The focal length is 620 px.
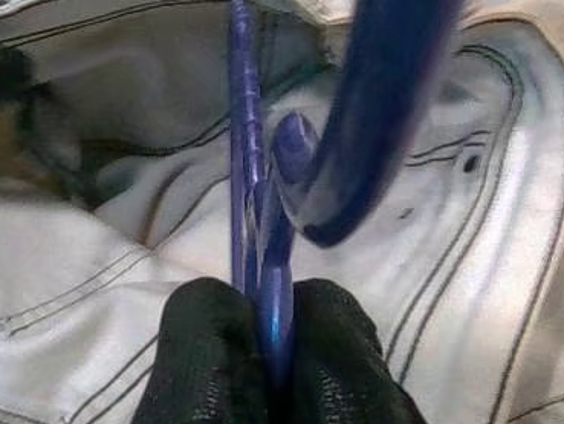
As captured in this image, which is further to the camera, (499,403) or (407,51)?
(499,403)

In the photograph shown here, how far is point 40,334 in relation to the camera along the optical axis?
0.210 meters

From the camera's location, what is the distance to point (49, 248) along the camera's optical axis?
22.8cm

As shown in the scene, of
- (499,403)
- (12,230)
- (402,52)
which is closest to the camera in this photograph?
(402,52)

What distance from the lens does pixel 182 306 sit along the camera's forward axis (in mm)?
80

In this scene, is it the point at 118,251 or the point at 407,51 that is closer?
the point at 407,51

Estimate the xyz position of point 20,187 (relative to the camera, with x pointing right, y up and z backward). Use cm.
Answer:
(-10.4, 1.0, -24.1)

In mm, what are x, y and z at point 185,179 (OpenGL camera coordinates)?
(-40, 13, -258)

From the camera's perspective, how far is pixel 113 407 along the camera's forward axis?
20.5 cm

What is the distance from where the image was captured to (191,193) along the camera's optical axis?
0.254 m

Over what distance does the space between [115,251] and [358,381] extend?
177 mm

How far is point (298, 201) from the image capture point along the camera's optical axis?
63 millimetres

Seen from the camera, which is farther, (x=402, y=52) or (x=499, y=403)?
(x=499, y=403)

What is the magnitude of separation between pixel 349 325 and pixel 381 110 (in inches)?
1.14

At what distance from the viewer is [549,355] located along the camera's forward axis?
0.183 m

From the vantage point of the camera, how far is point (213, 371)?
67 mm

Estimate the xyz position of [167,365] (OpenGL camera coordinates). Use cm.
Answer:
(-1.3, -1.7, -7.0)

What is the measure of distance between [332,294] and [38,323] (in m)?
0.159

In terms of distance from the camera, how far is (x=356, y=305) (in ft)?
0.286

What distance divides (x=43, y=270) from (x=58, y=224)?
0.064 ft

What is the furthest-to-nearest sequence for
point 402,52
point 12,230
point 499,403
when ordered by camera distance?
point 12,230
point 499,403
point 402,52
